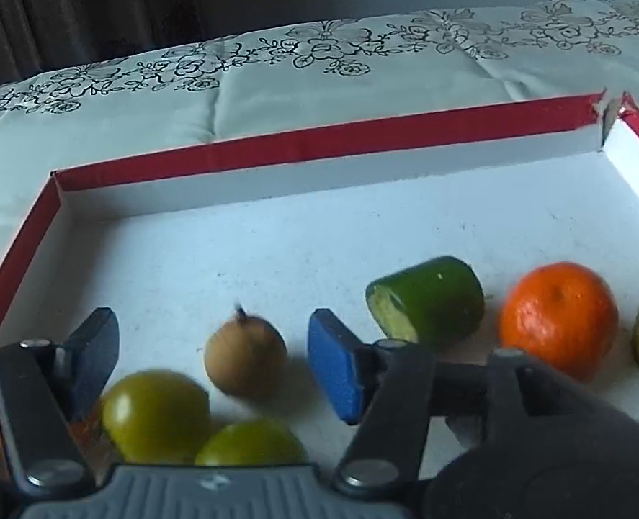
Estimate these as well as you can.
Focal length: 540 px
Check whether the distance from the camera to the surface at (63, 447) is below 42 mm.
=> no
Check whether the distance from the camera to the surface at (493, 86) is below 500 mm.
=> yes
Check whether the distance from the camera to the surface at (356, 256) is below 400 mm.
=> yes
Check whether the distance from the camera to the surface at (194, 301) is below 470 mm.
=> yes
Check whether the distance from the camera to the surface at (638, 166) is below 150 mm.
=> no
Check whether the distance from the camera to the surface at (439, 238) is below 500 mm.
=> yes
